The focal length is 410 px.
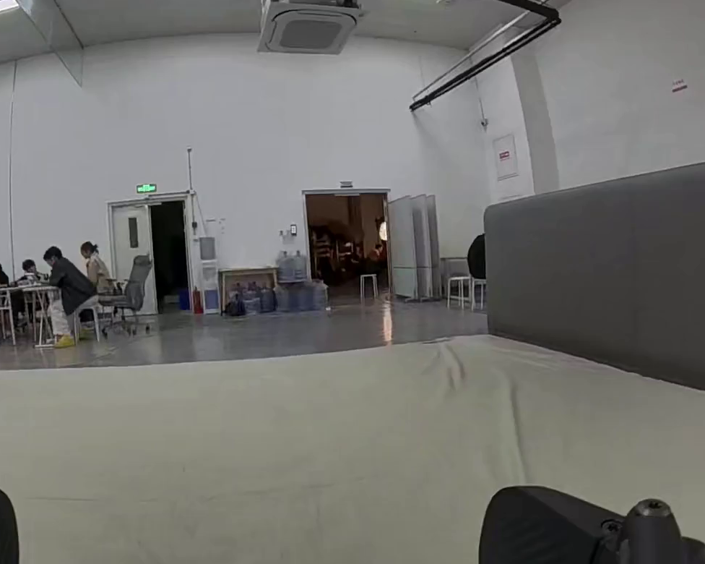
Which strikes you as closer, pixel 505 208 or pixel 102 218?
pixel 505 208

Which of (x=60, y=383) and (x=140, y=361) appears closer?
(x=60, y=383)

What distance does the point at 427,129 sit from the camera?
26.293ft

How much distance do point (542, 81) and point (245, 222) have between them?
6.647m

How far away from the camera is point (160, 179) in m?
6.342

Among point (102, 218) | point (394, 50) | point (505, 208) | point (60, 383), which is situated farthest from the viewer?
point (394, 50)

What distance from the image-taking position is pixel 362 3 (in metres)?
6.282

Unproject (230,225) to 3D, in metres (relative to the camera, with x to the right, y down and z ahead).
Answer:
(-2.074, -0.975, 6.781)

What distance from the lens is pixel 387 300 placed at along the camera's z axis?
24.083 ft

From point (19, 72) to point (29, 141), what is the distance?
1.543 m

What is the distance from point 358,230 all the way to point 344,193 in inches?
34.99

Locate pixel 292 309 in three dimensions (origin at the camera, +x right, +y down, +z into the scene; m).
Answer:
(-0.934, 0.429, 6.450)

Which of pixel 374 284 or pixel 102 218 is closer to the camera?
pixel 102 218

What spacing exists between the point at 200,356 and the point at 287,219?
3945mm

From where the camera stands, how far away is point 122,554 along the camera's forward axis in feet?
1.179

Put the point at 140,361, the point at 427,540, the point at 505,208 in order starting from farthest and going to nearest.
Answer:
the point at 140,361, the point at 505,208, the point at 427,540

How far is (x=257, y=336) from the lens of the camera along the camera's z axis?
15.220 feet

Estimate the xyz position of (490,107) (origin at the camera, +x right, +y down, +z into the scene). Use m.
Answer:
(3.100, -3.623, 8.132)

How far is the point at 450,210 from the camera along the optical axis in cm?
819.7

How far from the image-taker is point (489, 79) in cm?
799.0

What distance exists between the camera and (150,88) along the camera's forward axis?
20.281ft

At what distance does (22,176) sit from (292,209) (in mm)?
4999

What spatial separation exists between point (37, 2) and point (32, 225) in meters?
3.840
